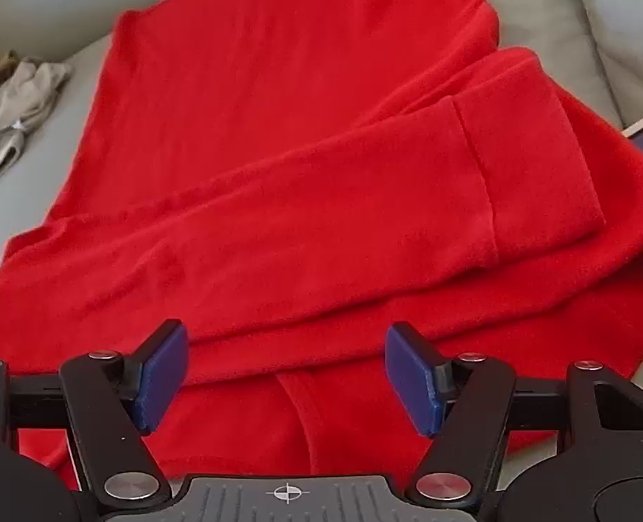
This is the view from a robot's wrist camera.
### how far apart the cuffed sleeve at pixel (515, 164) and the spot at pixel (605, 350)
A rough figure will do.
About 8 cm.

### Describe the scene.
A red long-sleeved garment is spread over a pale, cushioned surface, with one sleeve lying across it. A black and grey gripper with blue pads is open in front of it. Some bunched beige fabric sits off to the left.

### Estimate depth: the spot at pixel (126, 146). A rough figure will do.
About 41 cm.

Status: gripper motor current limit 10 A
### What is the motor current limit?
The gripper motor current limit is 10 A.

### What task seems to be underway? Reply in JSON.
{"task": "folding a garment"}

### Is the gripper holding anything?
No, it's empty.

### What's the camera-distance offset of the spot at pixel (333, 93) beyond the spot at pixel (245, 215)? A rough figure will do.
About 5 cm.

